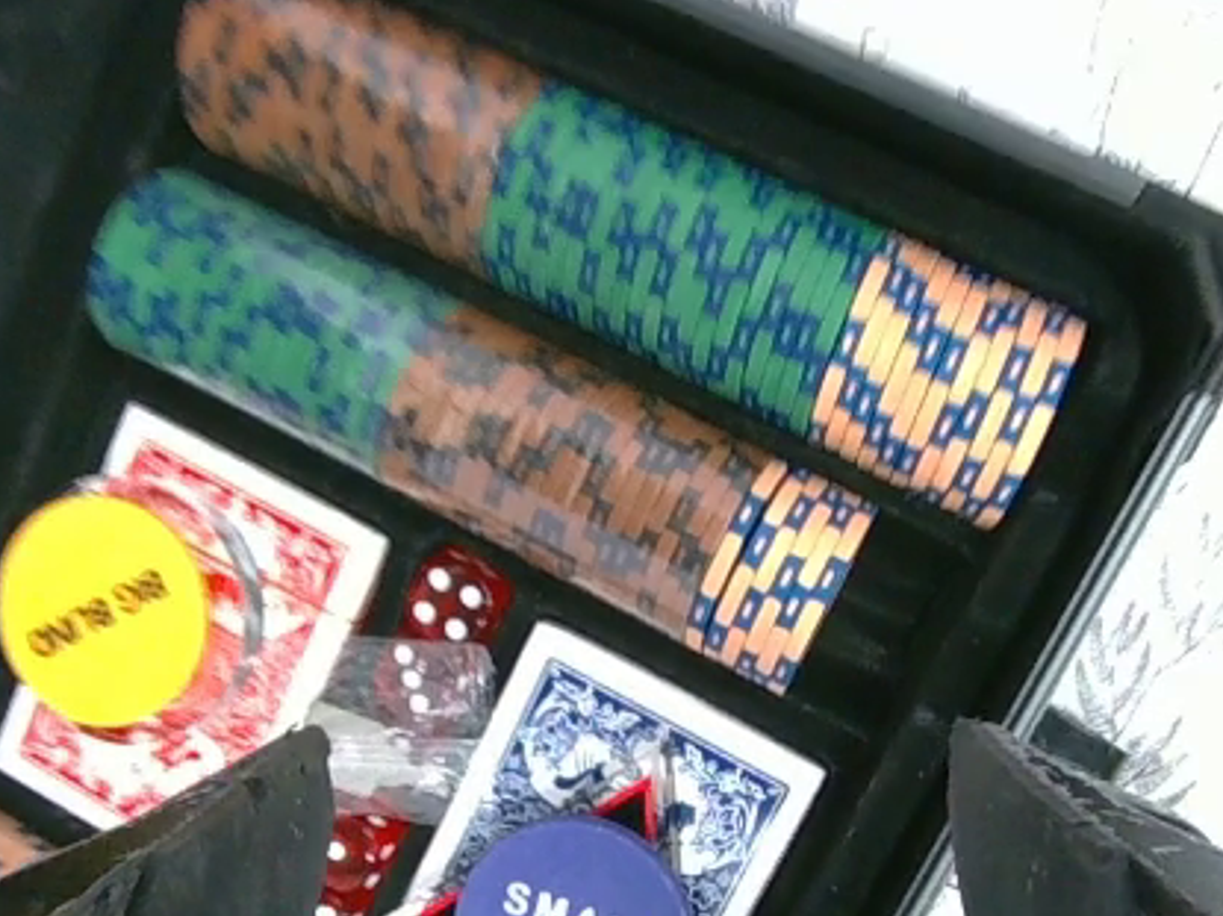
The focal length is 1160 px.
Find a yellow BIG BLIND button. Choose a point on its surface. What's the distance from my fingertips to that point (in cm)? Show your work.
Where the fingertips would meet: at (635, 760), depth ≈ 14.9 cm
Yellow BIG BLIND button: at (98, 590), depth ≈ 23.7 cm
Forward = object depth - fingertip depth = 23.7 - 14.9 = 8.8 cm
Right of the fingertips ≈ -11.2 cm
Down from the fingertips ≈ -2.3 cm
Straight-line distance = sqrt(forward^2 + right^2 + down^2) = sqrt(8.8^2 + (-11.2)^2 + (-2.3)^2) = 14.4 cm
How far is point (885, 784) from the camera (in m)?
0.207
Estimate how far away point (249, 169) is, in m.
0.232
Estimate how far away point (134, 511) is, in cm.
23.4
